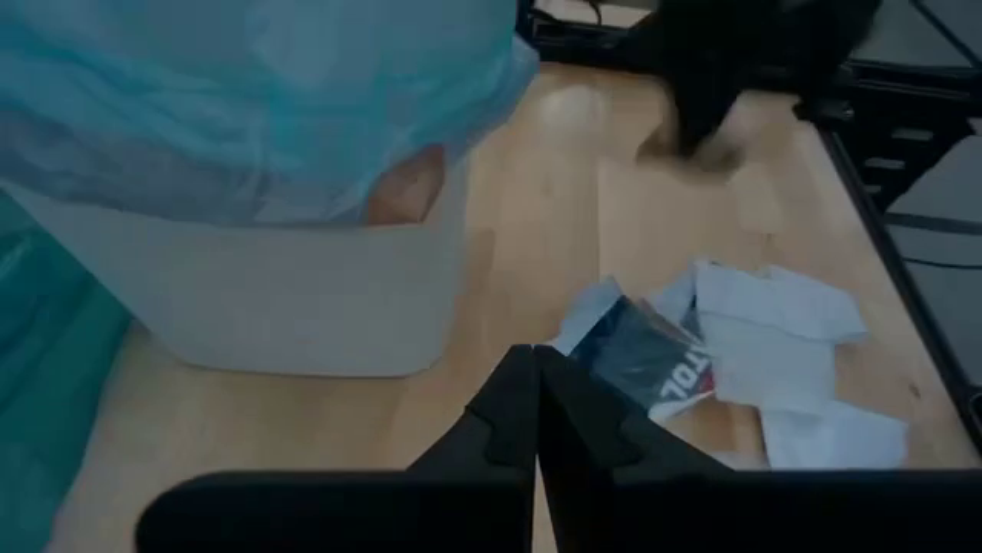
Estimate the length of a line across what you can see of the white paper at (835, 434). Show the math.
True size ≈ 8.9 cm
Edges: (765, 437), (906, 433)
Size in the image = √((906 − 765)² + (437 − 433)²) = 141 px
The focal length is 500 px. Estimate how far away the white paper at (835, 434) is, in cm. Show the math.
Distance from the camera = focal length × true size / size in the image = 500 × 8.9 / 141 = 31.6 cm
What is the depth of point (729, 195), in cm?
45.7
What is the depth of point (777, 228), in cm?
43.4
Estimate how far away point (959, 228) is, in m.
1.644
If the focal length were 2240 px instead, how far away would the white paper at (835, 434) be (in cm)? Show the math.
Distance from the camera = focal length × true size / size in the image = 2240 × 8.9 / 141 = 141.4 cm
